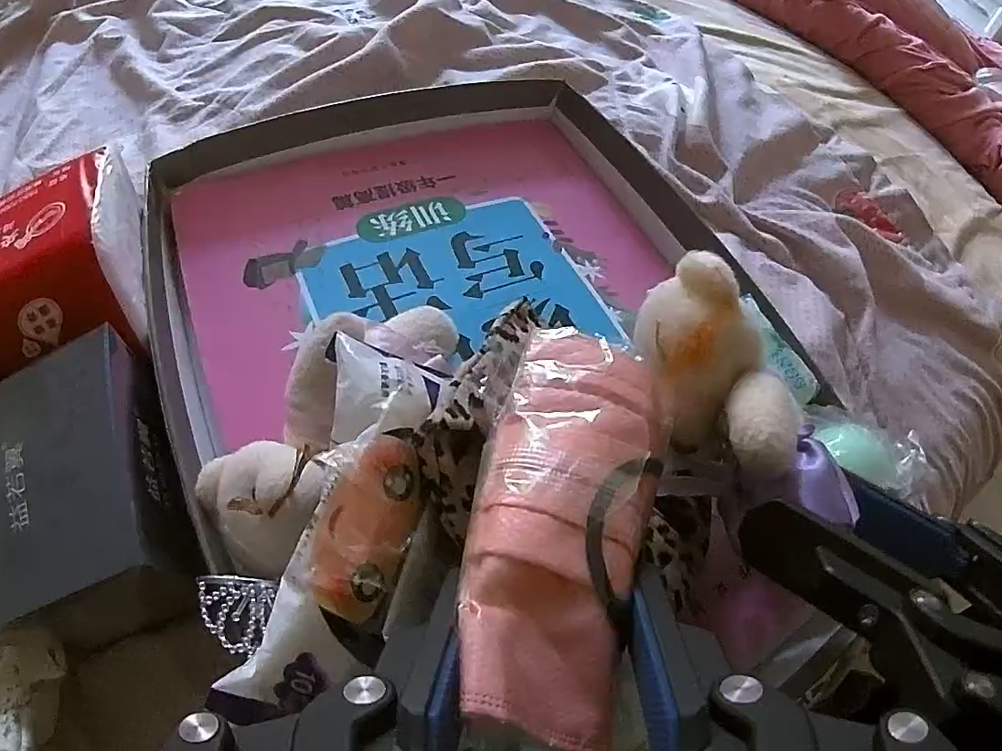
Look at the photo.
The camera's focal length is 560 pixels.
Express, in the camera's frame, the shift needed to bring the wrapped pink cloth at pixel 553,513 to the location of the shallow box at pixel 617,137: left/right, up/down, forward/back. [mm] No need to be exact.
31 to the right / 167 up / 148 forward
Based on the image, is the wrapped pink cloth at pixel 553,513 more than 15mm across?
yep
